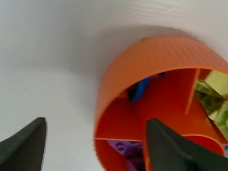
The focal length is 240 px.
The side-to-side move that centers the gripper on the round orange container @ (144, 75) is 36 mm right.
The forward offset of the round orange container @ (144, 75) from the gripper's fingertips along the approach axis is 43 mm.
